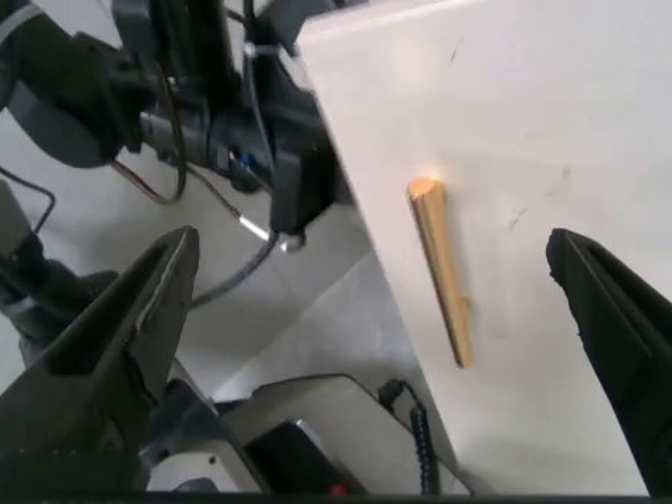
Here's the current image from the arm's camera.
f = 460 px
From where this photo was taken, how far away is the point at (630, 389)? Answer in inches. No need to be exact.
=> 3 inches
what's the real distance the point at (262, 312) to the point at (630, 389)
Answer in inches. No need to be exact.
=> 37 inches
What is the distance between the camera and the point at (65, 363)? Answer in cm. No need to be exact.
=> 8 centimetres
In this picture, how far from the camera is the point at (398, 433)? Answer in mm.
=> 794 millimetres
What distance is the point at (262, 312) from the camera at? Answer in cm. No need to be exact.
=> 99 centimetres
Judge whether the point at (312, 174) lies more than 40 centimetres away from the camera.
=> nope
